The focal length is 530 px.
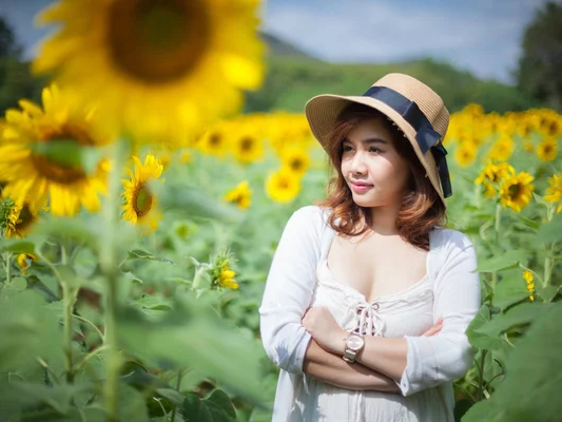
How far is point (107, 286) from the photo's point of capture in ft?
2.83

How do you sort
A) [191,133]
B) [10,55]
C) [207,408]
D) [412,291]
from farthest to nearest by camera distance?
[10,55] → [412,291] → [207,408] → [191,133]

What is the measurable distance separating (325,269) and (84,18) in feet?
4.07

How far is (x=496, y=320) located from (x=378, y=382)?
0.44m

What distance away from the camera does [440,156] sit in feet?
6.25

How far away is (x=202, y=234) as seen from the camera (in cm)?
432

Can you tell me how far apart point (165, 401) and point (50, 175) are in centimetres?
77

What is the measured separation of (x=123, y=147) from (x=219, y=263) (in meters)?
1.43

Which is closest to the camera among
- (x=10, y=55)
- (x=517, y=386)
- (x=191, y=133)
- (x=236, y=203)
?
(x=191, y=133)

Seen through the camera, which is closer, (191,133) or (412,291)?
(191,133)

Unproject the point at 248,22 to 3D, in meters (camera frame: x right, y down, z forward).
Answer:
(-0.05, -0.30, 0.84)

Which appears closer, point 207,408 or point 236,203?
point 207,408

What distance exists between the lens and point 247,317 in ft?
10.6

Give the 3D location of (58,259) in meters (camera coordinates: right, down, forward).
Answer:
(-1.53, 0.33, 3.63)

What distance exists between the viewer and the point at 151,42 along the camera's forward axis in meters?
0.80

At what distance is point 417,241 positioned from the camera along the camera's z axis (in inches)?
74.0

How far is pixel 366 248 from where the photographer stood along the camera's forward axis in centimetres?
187

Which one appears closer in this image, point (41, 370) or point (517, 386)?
point (517, 386)

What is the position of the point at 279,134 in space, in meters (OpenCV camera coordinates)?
(-0.02, -1.14, 7.87)

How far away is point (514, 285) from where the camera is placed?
1.64 metres

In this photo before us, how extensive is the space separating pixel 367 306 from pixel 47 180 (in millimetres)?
1055

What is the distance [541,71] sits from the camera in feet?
40.8

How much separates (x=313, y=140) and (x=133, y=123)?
24.9ft
